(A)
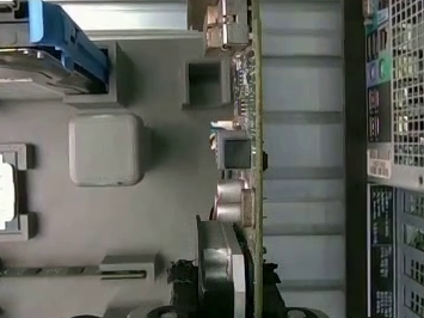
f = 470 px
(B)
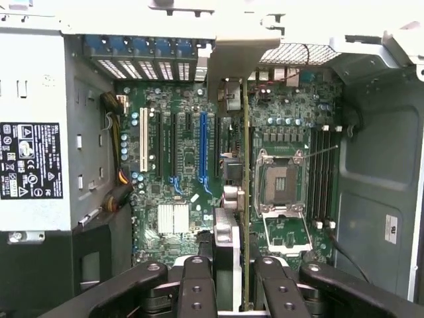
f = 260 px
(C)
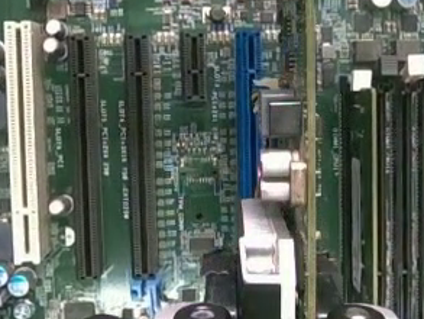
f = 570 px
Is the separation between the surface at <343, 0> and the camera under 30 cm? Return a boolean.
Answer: True
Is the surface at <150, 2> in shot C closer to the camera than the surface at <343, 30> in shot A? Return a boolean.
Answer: True
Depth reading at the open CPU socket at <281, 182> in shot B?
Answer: 38.7 cm.
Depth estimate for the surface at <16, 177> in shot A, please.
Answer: 30.8 cm.
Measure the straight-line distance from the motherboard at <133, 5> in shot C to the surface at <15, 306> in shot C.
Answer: 12.1 cm.
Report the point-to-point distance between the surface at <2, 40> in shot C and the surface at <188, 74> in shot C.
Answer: 7.1 cm.
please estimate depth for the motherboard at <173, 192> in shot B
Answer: 37.4 cm.
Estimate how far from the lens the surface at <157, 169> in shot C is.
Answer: 21.8 cm.
